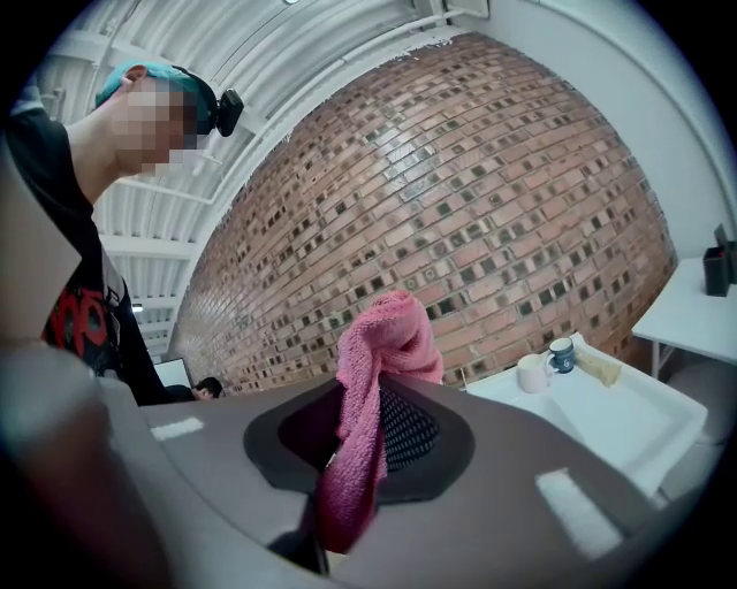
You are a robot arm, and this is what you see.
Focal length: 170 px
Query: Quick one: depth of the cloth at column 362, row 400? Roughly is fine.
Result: 73 millimetres.
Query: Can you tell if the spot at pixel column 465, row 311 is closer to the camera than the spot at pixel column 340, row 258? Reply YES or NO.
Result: YES.
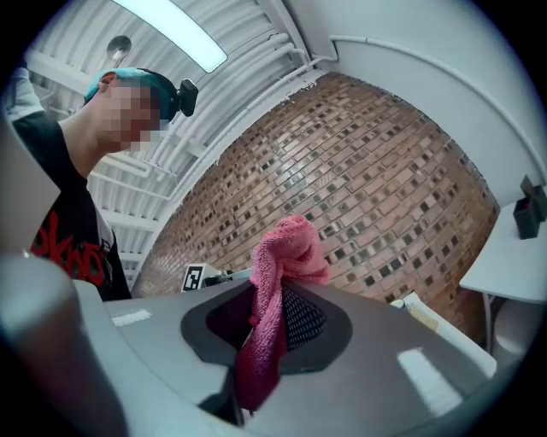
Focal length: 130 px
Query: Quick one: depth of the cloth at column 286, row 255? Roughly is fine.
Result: 87 millimetres.
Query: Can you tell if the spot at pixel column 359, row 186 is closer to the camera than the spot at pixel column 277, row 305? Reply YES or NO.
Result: NO.
